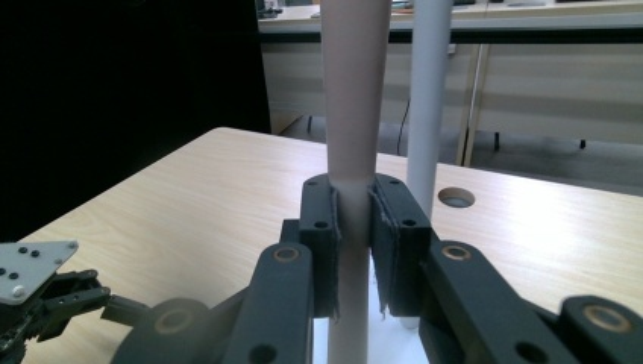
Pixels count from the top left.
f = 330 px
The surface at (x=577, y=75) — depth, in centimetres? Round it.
I'd estimate 128 cm.
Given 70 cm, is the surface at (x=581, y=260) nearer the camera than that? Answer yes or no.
yes
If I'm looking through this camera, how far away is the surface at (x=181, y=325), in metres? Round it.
About 0.06 m from the camera.
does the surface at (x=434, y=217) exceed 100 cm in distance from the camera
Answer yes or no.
no
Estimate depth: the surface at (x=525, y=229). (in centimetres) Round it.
It's roughly 41 cm from the lens.
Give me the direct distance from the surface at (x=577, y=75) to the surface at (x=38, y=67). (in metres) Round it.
I'd say 1.91 m.
